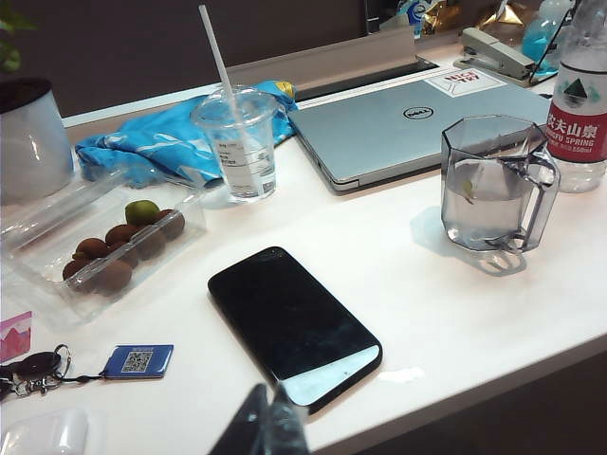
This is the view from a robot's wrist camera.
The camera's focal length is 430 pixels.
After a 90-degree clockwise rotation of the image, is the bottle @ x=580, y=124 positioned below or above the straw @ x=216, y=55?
Below.
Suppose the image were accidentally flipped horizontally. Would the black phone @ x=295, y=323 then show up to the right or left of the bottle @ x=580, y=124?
Right.
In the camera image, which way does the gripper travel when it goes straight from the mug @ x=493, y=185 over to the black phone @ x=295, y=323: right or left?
Left.
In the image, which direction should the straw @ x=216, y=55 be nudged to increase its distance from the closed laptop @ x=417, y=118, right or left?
Left.
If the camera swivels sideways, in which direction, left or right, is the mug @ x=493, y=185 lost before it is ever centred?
Left.
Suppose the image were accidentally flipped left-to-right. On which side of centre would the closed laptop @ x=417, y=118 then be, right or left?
Left.
